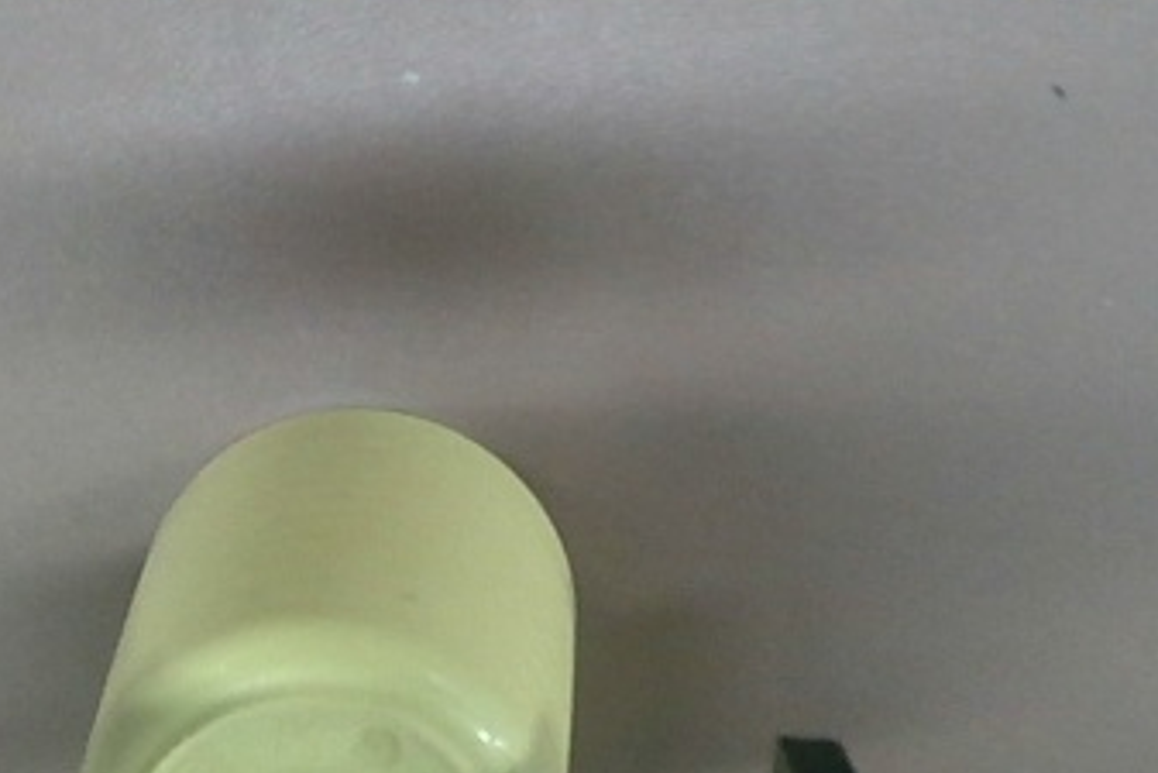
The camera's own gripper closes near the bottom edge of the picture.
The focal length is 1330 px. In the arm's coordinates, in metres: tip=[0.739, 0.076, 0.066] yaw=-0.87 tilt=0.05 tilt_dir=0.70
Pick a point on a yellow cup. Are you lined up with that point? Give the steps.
Yellow cup: at (338, 760)
Spot straight below the gripper: (395, 767)
Gap right in the image ≈ -0.005 m
Gap up in the image ≈ 0.010 m
Image right, in the arm's axes = (cos(yaw), sin(yaw)) = (cos(-0.87), sin(-0.87)) = (0.645, -0.764)
Image up, in the arm's axes = (-sin(yaw), cos(yaw)) = (0.764, 0.645)
Move = gap right · image right + gap up · image up = -0.005 · (0.645, -0.764) + 0.010 · (0.764, 0.645) = (0.004, 0.010) m
New position = tip + move = (0.739, 0.076) + (0.004, 0.010) = (0.743, 0.086) m
Distance to move = √(0.004² + 0.010²) = 0.011 m
Lined up (within 0.02 m)? 0.011 < 0.02, so yes
